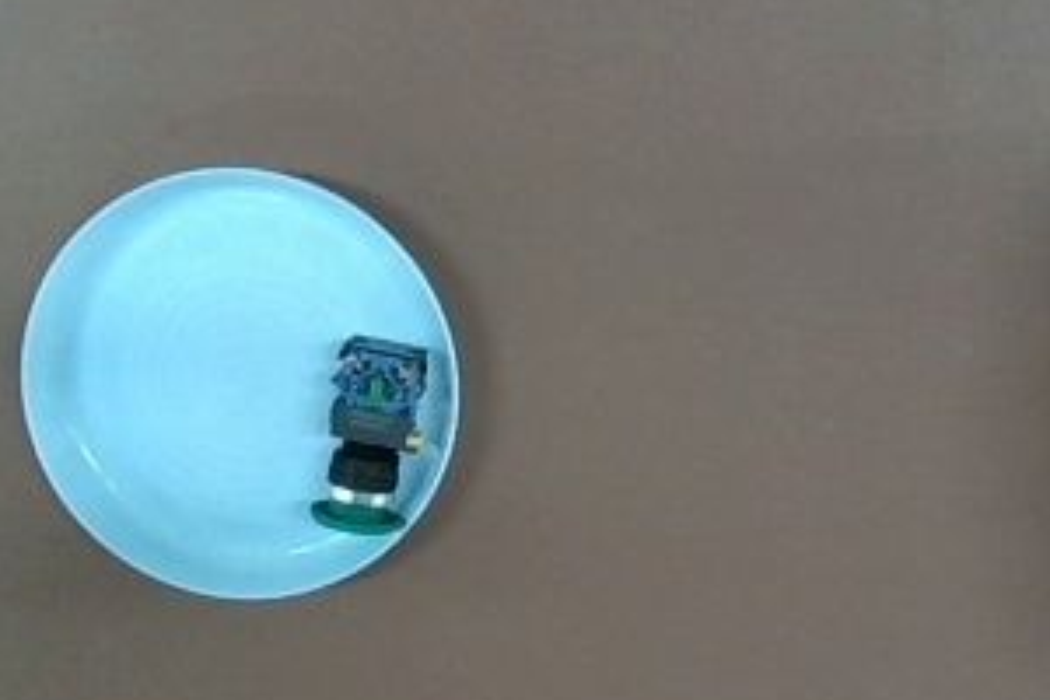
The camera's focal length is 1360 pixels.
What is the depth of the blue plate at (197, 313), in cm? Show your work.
Physical span ~ 18.2 cm
Edges: (239, 169), (239, 596)
Apparent span = 596 - 169 = 427 px
Depth = focal length * physical span / apparent span = 1360 * 18.2 / 427 = 58.0 cm
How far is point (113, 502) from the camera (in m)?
0.58
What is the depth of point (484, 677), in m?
0.60
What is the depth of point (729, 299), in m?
0.57
